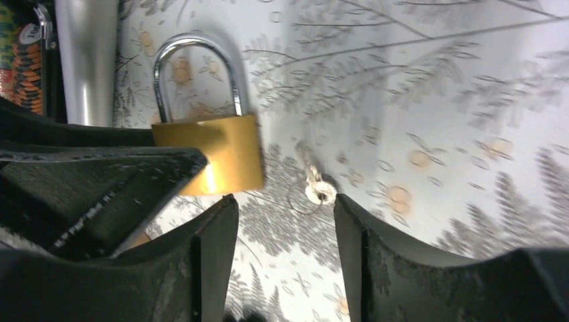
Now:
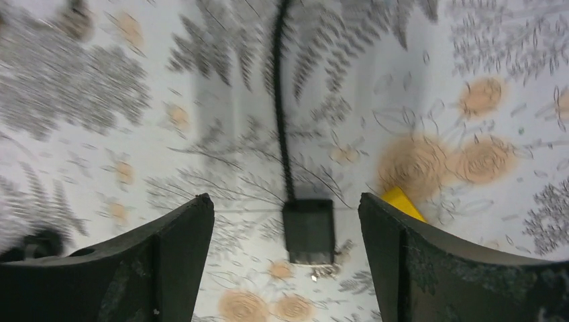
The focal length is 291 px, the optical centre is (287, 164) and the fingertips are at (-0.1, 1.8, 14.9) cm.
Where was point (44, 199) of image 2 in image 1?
[261, 295]
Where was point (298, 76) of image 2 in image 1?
out of view
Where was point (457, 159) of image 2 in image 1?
out of view
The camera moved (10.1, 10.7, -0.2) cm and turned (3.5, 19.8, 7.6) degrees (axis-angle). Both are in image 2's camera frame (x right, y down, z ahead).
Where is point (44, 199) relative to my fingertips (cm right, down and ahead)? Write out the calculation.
In image 1: (261, 295)
Lens distortion: small
With the camera's turn undone = (261, 295) rotated by (-3.5, -19.8, -7.6) degrees = (172, 340)
Shift in y = 340 − 199 = 141 px
Pixels from centre = 340 − 164 = 176 px
Depth = (focal length × move down − pixels from centre × move ahead) / shift = (291 × 10.7 − 176 × (-0.2)) / 141 = (3113.7 − (-35.2)) / 141 = 3148.9 / 141 = 22.3 cm
Right of the camera ≈ -18.9 cm
Down from the camera ≈ 2.7 cm
Offset = (right, down, depth) − fingertips = (-18.9, 2.7, 22.3) − (-0.1, 1.8, 14.9) = (-18.8, 0.9, 7.4) cm
Between the fingers? no
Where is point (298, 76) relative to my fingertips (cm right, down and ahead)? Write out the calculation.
In image 1: out of view, so can't triangulate
Estimated depth ≈ 17.1 cm
Right of the camera = (x − centre x) × depth / focal length = (298 − 287) × 17.1 / 291 = 0.6 cm
Down from the camera = (y − centre y) × depth / focal length = (76 − 164) × 17.1 / 291 = -5.2 cm
Offset = (right, down, depth) − fingertips = (0.6, -5.2, 17.1) − (-0.1, 1.8, 14.9) = (0.7, -7.0, 2.2) cm
Between the fingers? no
